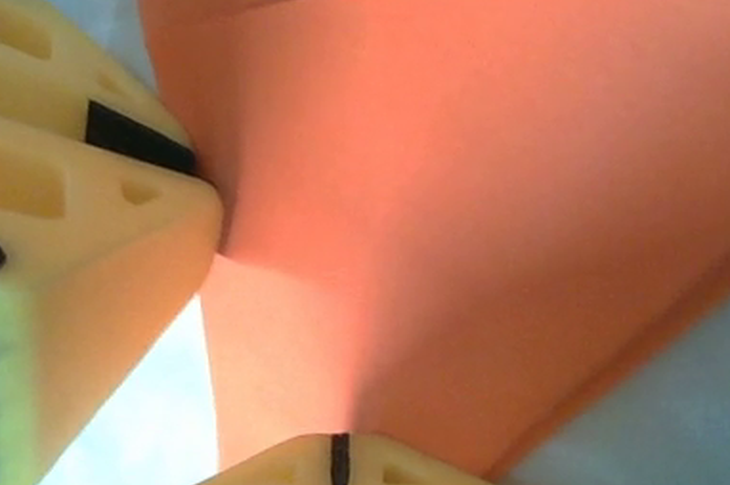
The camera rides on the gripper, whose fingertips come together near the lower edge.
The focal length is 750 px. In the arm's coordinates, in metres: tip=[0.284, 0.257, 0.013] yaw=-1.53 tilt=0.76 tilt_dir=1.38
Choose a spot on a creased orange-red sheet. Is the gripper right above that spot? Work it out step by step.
Creased orange-red sheet: at (551, 111)
Where the gripper would land: (363, 463)
Offset right in the picture ≈ 0.022 m
Offset up in the picture ≈ 0.048 m
Picture right, in the arm's axes = (cos(yaw), sin(yaw)) = (cos(-1.53), sin(-1.53)) = (0.041, -0.999)
Picture up, in the arm's axes = (-sin(yaw), cos(yaw)) = (0.999, 0.041)
Move = offset right × picture right + offset up × picture up = 0.022 × (0.041, -0.999) + 0.048 × (0.999, 0.041) = (0.049, -0.020) m
Target = tip + move = (0.284, 0.257) + (0.049, -0.020) = (0.333, 0.237) m
Distance to move = √(0.049² + (-0.020)²) = 0.053 m
Lined up (within 0.02 m)? 0.053 ≥ 0.02, so no
